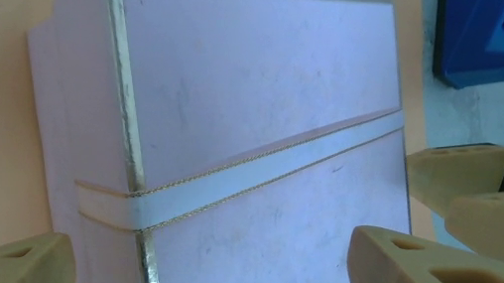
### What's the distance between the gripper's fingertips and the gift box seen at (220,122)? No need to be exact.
3 cm

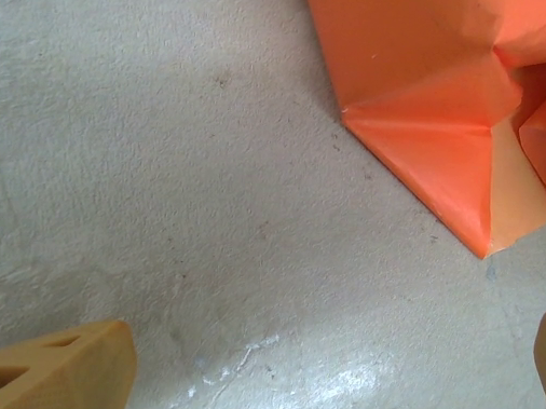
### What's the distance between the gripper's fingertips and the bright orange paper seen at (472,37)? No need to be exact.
7 cm

